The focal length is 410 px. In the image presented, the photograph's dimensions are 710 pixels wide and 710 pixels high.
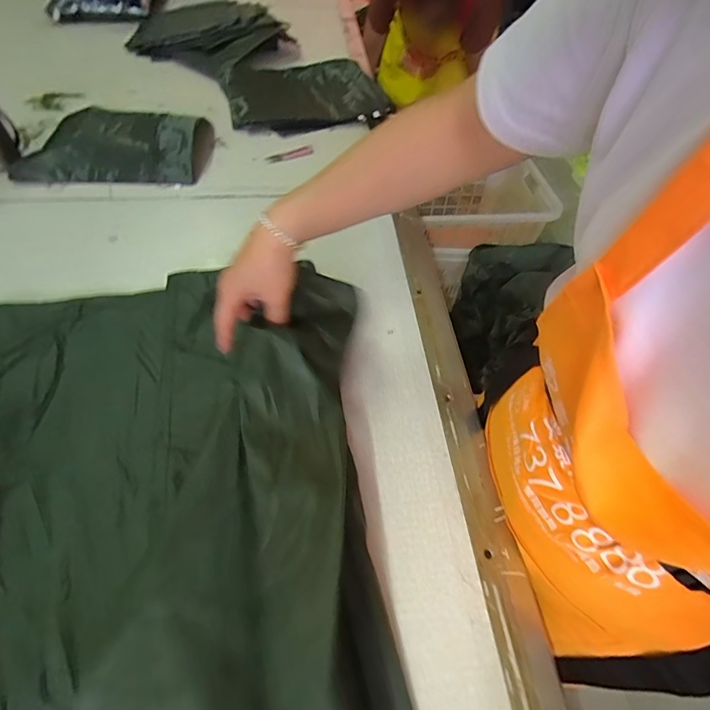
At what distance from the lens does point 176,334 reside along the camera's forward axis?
0.532 meters

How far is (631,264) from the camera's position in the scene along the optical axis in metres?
0.200

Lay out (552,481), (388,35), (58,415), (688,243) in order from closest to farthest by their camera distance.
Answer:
1. (688,243)
2. (552,481)
3. (58,415)
4. (388,35)

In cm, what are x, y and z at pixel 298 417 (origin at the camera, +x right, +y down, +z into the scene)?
(-5.3, 5.9, 38.6)

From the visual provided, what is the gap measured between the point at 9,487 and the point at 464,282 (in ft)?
3.905

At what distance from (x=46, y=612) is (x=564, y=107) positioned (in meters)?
0.566

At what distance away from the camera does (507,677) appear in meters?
0.353

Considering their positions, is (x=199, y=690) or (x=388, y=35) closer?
(x=199, y=690)

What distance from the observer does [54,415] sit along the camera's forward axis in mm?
461

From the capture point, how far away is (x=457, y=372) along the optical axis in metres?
0.538

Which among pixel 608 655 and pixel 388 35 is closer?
pixel 608 655

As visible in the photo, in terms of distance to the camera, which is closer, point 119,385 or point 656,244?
point 656,244

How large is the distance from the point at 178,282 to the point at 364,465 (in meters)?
0.356

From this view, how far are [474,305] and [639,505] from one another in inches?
45.41

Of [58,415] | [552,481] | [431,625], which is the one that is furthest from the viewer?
[58,415]

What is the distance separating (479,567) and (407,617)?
86 millimetres

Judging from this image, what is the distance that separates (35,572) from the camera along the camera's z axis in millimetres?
375

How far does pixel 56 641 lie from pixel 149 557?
0.471 feet

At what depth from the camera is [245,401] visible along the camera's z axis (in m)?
0.378

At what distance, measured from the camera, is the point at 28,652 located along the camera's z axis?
1.111 ft

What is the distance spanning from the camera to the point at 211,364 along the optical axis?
1.649 feet

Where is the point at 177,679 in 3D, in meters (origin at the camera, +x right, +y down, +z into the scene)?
(-0.116, 0.213, 0.268)

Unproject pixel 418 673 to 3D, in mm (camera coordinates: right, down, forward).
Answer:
(55, 273, 351)
